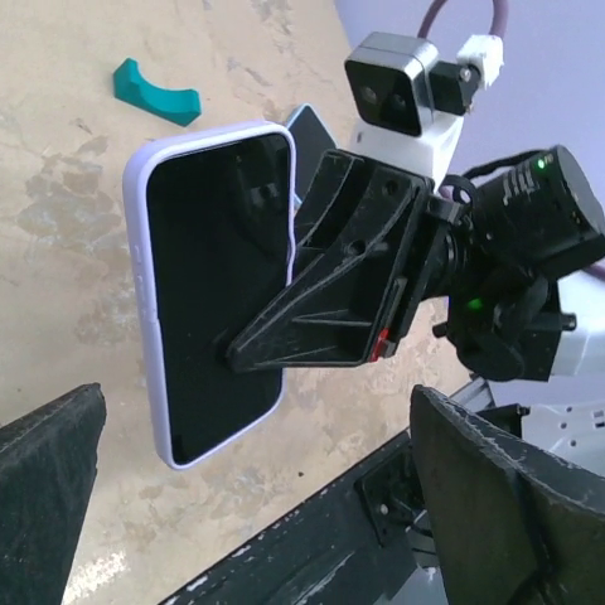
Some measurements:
hand lateral shift for the phone case at pixel (178, 145): 2.6 cm to the left
fingertips to the phone case at pixel (178, 145) along approach axis: 7.5 cm
